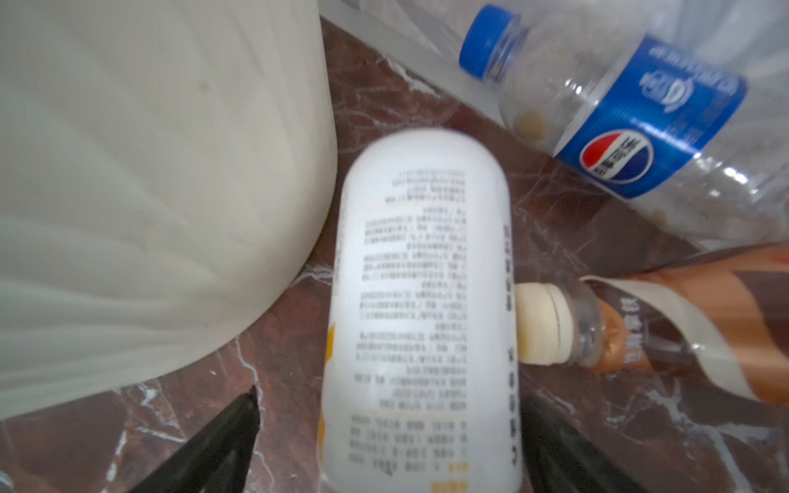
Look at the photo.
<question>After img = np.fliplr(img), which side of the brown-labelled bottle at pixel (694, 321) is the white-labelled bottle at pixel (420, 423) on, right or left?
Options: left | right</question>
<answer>right</answer>
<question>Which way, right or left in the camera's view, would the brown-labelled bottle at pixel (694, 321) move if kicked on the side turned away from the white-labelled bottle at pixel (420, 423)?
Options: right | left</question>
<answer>left</answer>
